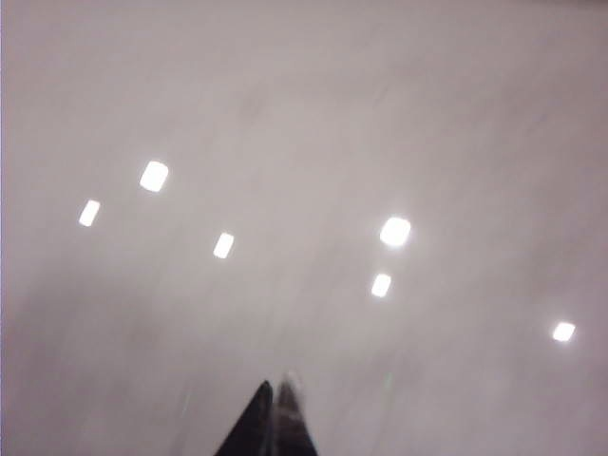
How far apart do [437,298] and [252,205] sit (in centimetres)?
14.5

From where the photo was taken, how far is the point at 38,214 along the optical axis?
32.7 centimetres

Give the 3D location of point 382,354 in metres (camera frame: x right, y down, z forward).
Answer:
(0.046, 0.081, 0.272)

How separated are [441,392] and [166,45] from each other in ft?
1.174

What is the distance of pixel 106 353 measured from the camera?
0.932 ft

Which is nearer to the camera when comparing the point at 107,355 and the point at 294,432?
the point at 294,432

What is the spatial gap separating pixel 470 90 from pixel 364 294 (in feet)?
0.611

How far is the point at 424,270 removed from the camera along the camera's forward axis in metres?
0.290

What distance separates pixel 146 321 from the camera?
0.290m

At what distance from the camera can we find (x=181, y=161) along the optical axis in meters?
0.337

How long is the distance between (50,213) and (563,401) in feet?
1.212

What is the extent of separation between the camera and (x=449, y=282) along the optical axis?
0.937 feet

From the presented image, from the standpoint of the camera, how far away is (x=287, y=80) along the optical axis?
0.362m

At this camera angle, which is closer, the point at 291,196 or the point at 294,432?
the point at 294,432

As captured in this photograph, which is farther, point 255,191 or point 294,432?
point 255,191

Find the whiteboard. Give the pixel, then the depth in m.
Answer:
(313, 143), 0.335 m

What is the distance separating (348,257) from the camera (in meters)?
0.297

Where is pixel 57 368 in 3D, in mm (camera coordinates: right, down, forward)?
(-164, 92, 283)
